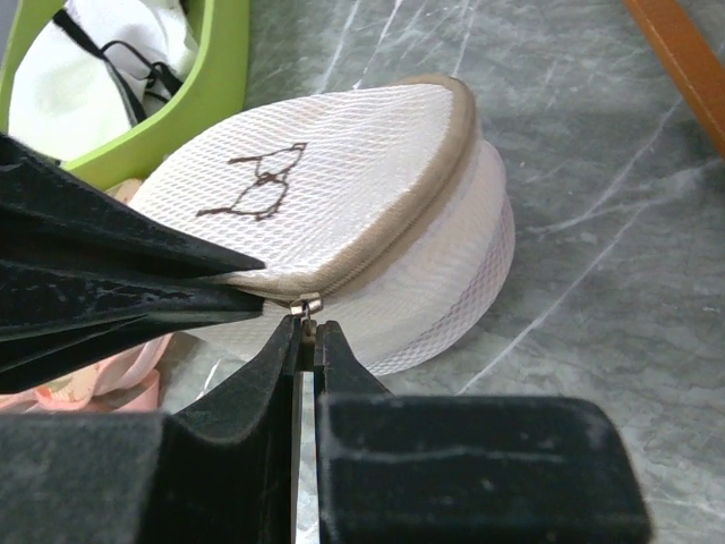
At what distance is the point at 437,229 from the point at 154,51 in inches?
15.35

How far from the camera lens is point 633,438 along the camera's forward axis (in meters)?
0.247

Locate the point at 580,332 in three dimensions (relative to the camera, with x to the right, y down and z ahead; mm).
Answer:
(117, 33, 270)

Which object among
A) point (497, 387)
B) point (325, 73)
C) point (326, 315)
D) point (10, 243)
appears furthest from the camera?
point (325, 73)

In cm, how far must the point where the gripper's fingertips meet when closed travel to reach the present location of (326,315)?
0.6

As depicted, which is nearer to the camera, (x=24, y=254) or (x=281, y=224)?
(x=24, y=254)

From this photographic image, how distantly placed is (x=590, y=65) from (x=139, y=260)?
1.004 feet

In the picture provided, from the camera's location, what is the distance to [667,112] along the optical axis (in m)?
0.287

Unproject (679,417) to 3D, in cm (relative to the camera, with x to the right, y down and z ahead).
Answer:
(15.1, 6.9, 24.2)

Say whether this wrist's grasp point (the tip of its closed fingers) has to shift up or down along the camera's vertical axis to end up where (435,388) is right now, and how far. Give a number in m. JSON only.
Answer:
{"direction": "down", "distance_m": 0.050}

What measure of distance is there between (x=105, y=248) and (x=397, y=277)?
8.2cm

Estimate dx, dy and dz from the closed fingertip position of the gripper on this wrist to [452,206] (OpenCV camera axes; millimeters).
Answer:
(42, -38, 4)

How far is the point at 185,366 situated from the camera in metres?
0.371

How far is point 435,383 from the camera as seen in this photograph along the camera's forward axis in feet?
0.959

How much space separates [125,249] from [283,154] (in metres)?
0.081

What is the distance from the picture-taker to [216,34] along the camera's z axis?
1.203 ft

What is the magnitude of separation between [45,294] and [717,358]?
27.9cm

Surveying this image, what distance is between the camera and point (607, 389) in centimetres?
25.7

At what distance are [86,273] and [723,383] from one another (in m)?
0.272

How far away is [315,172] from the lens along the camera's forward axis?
166 millimetres

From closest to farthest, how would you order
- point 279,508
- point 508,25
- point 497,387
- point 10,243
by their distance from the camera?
point 279,508 < point 10,243 < point 497,387 < point 508,25

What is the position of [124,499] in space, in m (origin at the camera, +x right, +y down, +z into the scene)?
(-0.015, 0.014, 0.030)

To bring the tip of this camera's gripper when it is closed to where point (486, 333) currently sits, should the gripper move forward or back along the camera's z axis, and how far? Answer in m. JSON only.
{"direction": "forward", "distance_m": 0.141}

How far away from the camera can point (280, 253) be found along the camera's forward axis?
0.477 ft

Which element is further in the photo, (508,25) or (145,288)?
(508,25)

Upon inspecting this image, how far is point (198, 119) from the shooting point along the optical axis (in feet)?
1.237

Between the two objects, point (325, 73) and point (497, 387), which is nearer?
point (497, 387)
